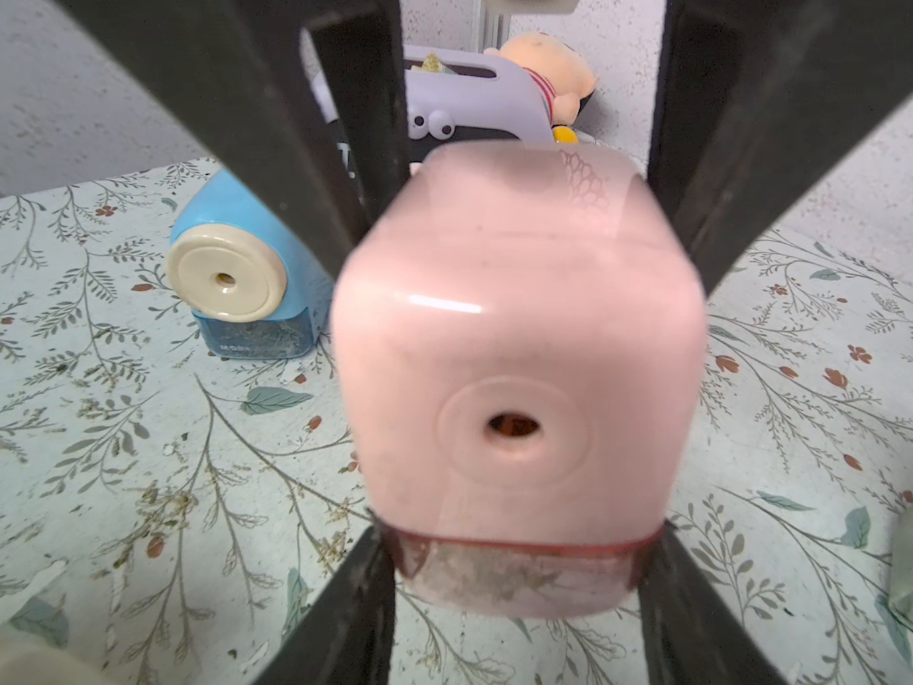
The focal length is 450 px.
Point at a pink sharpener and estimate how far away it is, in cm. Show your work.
Location: (518, 360)
Opposite edges: (339, 379), (699, 379)
Apparent size = 699 − 339 = 360 px
True size ≈ 4.8 cm
Depth = focal length × true size / apparent size = 450 × 4.8 / 360 = 6.0 cm
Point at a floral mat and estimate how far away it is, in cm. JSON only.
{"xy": [61, 393], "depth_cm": 22.1}
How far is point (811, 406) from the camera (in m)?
0.278
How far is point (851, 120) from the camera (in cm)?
4.7
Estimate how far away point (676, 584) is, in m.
0.069
